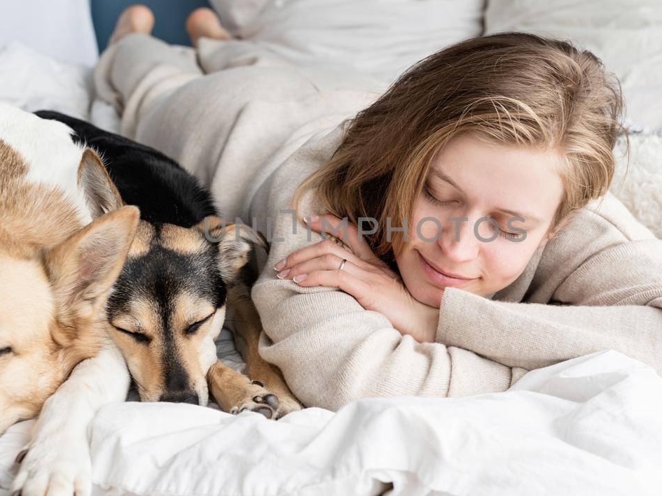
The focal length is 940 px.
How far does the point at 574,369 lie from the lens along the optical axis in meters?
1.44

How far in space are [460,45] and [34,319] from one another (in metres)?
0.96

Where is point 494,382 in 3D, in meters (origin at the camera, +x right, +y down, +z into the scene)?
(0.27, 0.22, 1.56)

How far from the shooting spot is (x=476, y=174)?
161 centimetres

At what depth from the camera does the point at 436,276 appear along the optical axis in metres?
1.71

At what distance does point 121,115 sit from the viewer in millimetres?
3000

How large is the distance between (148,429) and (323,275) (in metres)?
0.46

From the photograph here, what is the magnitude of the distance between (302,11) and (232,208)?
145 cm

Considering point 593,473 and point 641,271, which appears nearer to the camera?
point 593,473

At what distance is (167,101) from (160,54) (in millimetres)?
503

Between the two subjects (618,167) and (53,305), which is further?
(618,167)

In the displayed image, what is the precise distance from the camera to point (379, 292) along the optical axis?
5.63 feet

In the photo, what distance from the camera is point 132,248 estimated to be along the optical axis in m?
1.64

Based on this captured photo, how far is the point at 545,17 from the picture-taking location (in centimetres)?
315

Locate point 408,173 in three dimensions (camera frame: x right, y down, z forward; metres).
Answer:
(0.14, -0.13, 1.67)

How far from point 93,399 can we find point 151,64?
1.74m

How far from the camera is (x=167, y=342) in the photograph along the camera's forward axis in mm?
1604

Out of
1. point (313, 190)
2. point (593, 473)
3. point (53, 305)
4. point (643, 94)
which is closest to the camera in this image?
point (593, 473)

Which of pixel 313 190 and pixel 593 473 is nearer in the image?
pixel 593 473

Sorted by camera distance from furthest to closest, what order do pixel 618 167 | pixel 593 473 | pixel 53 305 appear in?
pixel 618 167 > pixel 53 305 > pixel 593 473

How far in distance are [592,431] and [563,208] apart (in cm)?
57

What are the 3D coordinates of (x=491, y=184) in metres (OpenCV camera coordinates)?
(0.28, -0.11, 1.60)

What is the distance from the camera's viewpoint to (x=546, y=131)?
1610 millimetres
